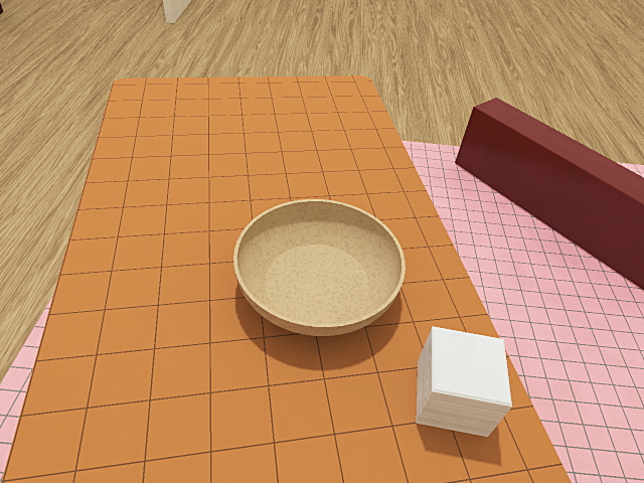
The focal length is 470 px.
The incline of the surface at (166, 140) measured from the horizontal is 0°.
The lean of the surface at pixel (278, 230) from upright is 37°.
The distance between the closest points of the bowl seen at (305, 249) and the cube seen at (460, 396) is 3.6 cm.
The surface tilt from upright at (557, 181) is 0°.
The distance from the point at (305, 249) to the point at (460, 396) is 19.0 cm.
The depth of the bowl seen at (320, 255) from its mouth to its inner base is 3.4 cm.
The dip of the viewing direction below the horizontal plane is 46°.
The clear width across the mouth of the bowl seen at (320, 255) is 13.0 cm.
